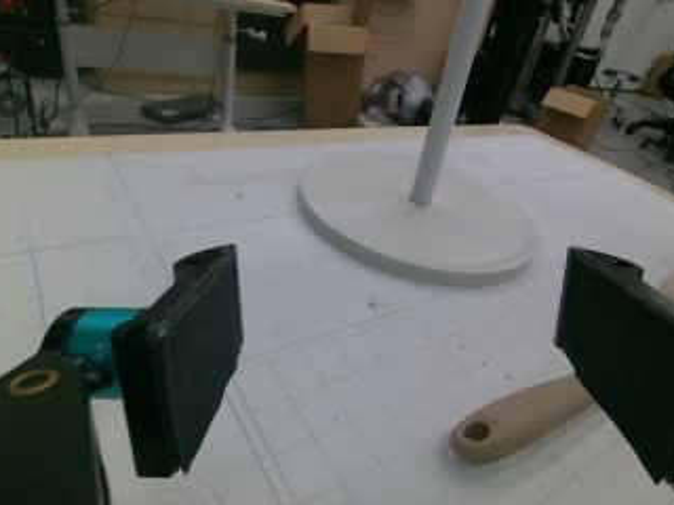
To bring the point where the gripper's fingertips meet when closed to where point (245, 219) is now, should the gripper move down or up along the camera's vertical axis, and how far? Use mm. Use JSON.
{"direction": "up", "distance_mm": 32}

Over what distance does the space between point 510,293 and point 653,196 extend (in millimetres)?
377

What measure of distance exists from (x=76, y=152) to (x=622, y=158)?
3.359 meters

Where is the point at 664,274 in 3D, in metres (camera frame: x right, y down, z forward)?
(0.287, 0.019, 0.386)

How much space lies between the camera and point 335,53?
2169 millimetres

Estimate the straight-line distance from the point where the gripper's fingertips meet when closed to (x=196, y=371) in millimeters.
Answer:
53

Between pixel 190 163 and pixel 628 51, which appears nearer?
pixel 190 163

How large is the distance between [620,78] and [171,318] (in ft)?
13.835

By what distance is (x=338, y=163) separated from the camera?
17.12 inches

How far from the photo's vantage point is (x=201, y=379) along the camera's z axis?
80 mm

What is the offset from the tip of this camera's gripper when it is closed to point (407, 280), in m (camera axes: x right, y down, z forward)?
(0.034, 0.012, 0.201)

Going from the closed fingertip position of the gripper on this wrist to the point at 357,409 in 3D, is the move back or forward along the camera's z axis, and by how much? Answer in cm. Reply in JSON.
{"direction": "forward", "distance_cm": 10.5}

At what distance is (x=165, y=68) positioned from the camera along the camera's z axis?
195.1 centimetres

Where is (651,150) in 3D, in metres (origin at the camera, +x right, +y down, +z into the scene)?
(2.345, -0.761, 3.280)

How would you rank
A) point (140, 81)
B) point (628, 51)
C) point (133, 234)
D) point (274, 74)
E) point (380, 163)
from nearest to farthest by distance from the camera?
1. point (133, 234)
2. point (380, 163)
3. point (140, 81)
4. point (274, 74)
5. point (628, 51)

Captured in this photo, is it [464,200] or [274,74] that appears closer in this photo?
[464,200]

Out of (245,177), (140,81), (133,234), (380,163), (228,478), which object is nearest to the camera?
(228,478)

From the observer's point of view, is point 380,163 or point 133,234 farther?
point 380,163

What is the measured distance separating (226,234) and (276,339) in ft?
0.353

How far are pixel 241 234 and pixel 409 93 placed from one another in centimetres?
238.0

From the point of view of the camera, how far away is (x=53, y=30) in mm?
2071

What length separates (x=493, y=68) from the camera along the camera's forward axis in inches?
54.57

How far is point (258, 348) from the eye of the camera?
0.791ft

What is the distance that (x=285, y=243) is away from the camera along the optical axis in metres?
0.327

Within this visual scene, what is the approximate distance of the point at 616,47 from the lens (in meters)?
3.390

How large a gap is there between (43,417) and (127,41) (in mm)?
2127

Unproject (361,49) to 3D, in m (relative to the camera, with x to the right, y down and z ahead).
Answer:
(0.115, -0.949, 2.126)
